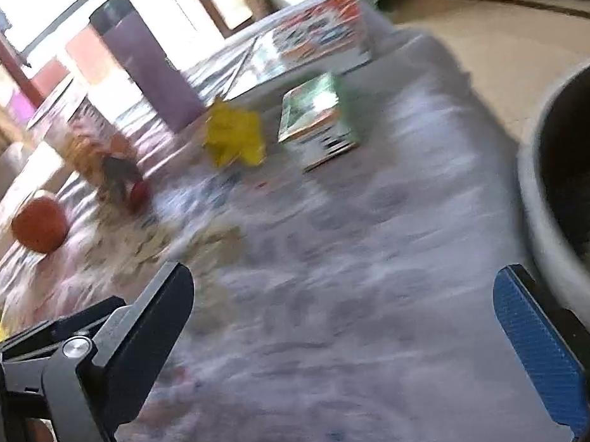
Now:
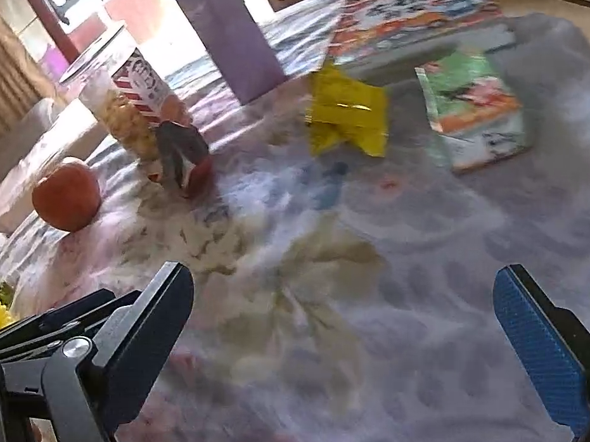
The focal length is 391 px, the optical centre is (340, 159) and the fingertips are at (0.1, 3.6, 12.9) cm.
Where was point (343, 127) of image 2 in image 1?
[231, 145]
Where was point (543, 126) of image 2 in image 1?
[374, 126]
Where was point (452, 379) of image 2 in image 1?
[284, 315]
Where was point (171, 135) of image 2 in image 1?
[115, 164]
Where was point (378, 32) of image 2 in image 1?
[267, 65]
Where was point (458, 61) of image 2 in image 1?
[315, 83]
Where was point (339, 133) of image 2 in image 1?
[230, 150]
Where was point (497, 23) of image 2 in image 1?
[353, 47]
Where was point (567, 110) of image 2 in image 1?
[394, 112]
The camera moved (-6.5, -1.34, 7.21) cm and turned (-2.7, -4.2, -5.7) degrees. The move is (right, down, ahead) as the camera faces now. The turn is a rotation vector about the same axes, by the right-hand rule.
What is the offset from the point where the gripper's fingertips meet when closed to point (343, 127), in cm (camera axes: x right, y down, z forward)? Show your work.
Match in image 1: (231, 145)
Lens distortion: small
Without the rotation = (231, 145) rotated by (2.7, 4.2, 5.7) degrees = (264, 118)
Disparity in x = 264 - 343 = -79 px
Pixels from centre = 264 - 340 = -76 px
Depth = (focal length * move right - pixels from centre * move ahead) / disparity = (391 * (-6.5) - (-76) * 7.21) / (-79) = (-2541.5 - (-547.96)) / (-79) = -1993.54 / (-79) = 25.2 cm
Right of the camera = (x - centre x) * depth / focal length = (343 - 340) * 25.2 / 391 = 0.2 cm
Down from the camera = (y - centre y) * depth / focal length = (127 - 159) * 25.2 / 391 = -2.1 cm
Offset = (right, down, depth) - fingertips = (0.2, -2.1, 25.2) - (0.1, 3.6, 12.9) = (0.1, -5.7, 12.3) cm
Between the fingers? no
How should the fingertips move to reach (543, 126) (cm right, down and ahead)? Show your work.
Match in image 1: (374, 126)
Lens distortion: too large to triangulate
Estimated depth: about 18.8 cm
Right of the camera: about 10.8 cm
Down from the camera: about -1.8 cm
Offset = (right, down, depth) - fingertips = (10.8, -1.8, 18.8) - (0.1, 3.6, 12.9) = (10.7, -5.4, 5.9) cm
Between the fingers? no
